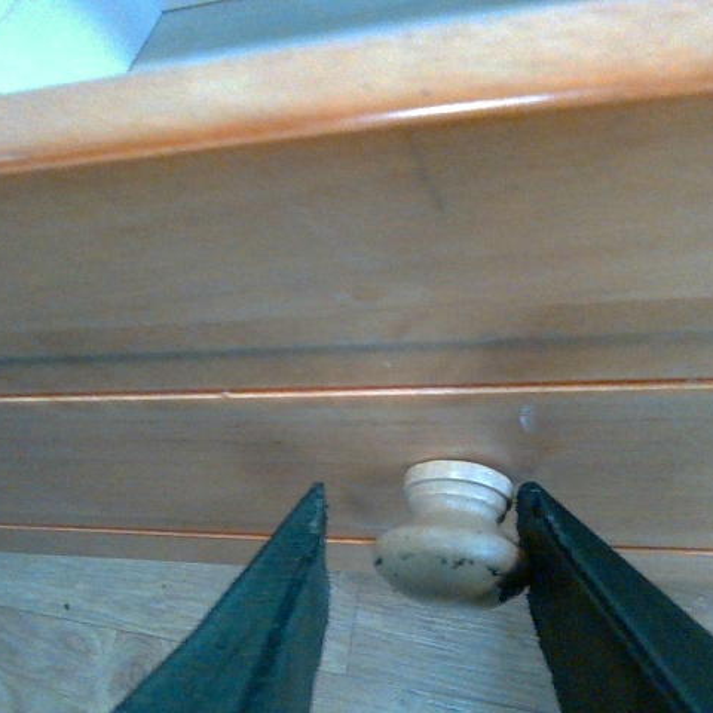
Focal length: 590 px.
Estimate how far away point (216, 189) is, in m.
0.056
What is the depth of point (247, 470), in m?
0.108
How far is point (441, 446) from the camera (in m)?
0.091
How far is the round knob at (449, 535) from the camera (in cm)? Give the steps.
Actual span ≈ 2.2 cm
Opposite edges: (444, 601), (456, 460)
Apparent span = √((456 − 444)² + (601 − 460)²) = 142 px
Depth = focal length × actual span ÷ apparent span = 590 × 2.2 ÷ 142 = 9.1 cm
